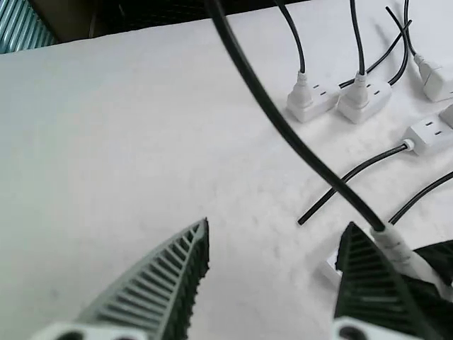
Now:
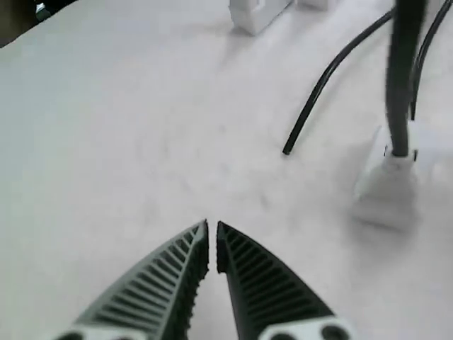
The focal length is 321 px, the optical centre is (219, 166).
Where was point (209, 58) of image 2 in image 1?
[261, 126]
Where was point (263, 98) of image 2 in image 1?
[294, 175]
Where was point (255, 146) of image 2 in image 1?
[279, 210]
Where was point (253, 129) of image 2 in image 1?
[281, 197]
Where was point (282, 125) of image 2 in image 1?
[303, 201]
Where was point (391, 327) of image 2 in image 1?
out of view
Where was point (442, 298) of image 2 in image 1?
out of view
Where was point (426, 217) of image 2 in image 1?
hidden
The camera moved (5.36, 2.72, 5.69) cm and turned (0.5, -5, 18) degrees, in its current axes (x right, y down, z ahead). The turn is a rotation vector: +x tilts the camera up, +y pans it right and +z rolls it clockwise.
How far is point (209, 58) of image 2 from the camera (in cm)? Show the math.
In image 1: (261, 126)
Lens distortion: small
With the camera's turn undone = (261, 126) rotated by (-0.5, 5, -18) degrees = (275, 113)
Parallax in x = 275 − 209 = 66 px
Pixels from centre = 275 − 219 = 56 px
Depth = (focal length × move right − pixels from centre × move ahead) ÷ parallax = (321 × 5.36 − 56 × 5.69) ÷ 66 = (1720.56 − 318.64) ÷ 66 = 1401.92 ÷ 66 = 21.2 cm
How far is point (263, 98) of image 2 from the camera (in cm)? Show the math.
In image 1: (294, 175)
Lens distortion: small
With the camera's turn undone = (294, 175) rotated by (-0.5, 5, -18) degrees = (323, 149)
Parallax in x = 323 − 263 = 60 px
Pixels from centre = 323 − 219 = 104 px
Depth = (focal length × move right − pixels from centre × move ahead) ÷ parallax = (321 × 5.36 − 104 × 5.69) ÷ 60 = (1720.56 − 591.76) ÷ 60 = 1128.8 ÷ 60 = 18.8 cm
